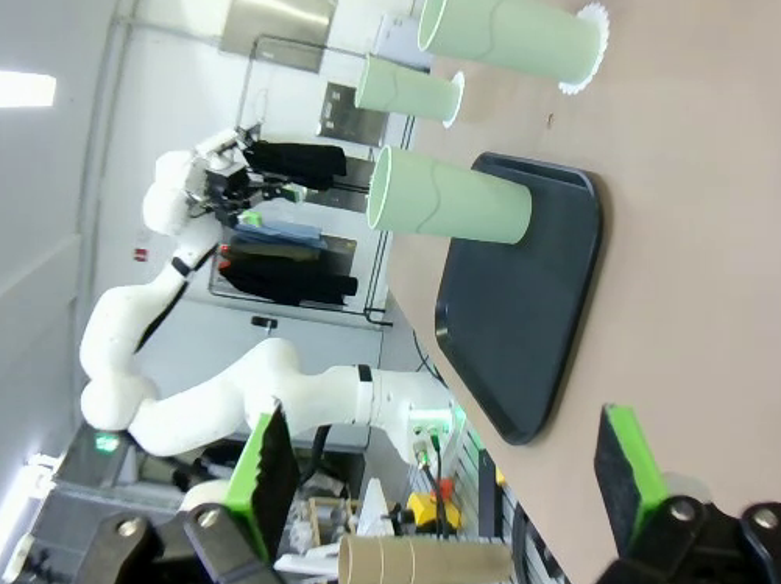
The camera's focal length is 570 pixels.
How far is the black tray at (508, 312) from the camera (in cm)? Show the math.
Physical size ≈ 26.5 cm
Opposite edges: (480, 405), (548, 164)
Size in pixels = √((548 − 480)² + (405 − 164)²) = 250 px
Distance from the camera = focal length × physical size ÷ size in pixels = 570 × 26.5 ÷ 250 = 60.4 cm
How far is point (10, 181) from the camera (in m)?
2.39
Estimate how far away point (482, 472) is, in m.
0.88
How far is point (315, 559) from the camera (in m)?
1.04
